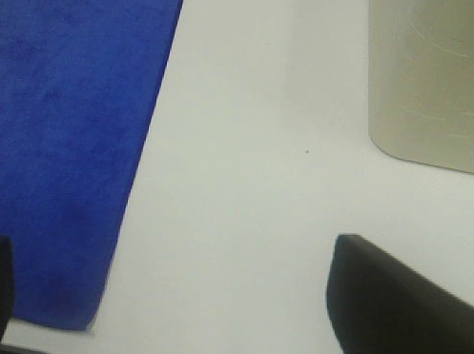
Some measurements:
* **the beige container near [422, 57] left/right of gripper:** right
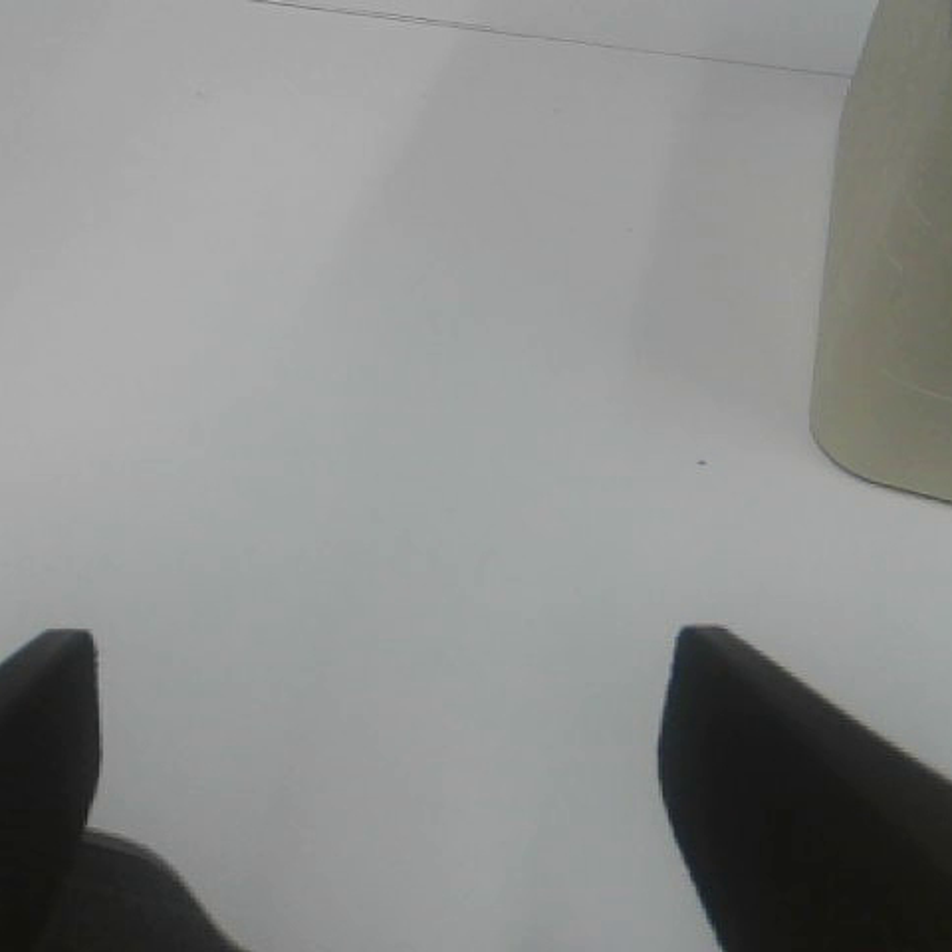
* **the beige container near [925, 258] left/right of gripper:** right
